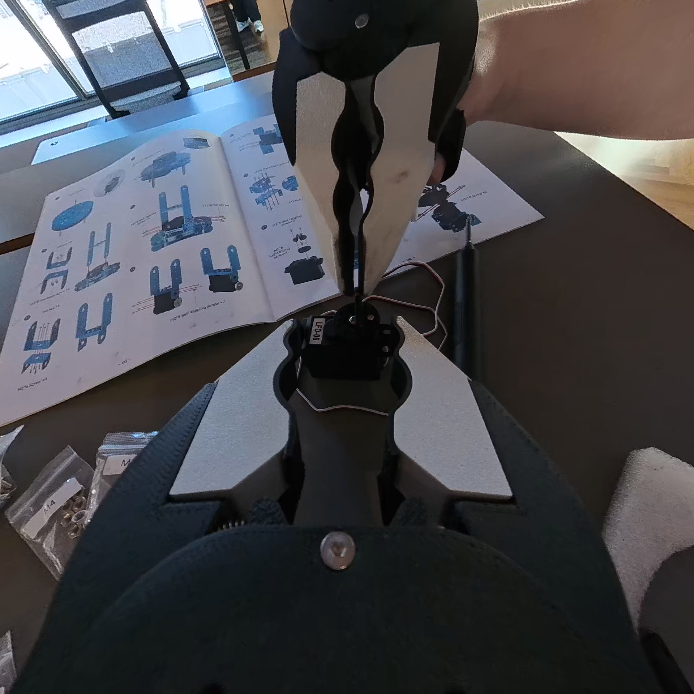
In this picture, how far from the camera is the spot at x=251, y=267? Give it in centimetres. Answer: around 22.5 cm
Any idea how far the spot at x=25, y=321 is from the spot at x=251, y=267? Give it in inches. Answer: around 7.4 in
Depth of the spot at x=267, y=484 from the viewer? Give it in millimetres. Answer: around 69 mm
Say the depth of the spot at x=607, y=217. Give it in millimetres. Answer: around 206 mm
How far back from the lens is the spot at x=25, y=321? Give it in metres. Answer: around 0.234 m
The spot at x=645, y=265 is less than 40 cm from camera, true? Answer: yes
